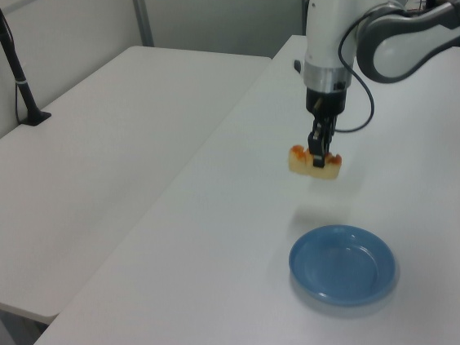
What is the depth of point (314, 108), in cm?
92.0
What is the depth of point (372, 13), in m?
0.807
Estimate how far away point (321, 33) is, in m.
0.825
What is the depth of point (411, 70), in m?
0.771
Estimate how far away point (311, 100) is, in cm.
91.7
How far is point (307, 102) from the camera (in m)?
0.934
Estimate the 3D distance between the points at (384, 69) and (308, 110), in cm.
20.6
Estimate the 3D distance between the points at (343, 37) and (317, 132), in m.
0.184
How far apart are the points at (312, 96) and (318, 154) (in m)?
0.118
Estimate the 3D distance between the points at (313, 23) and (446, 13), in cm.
21.0
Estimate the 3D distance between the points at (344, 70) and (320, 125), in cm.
11.7
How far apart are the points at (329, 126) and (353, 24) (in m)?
0.203
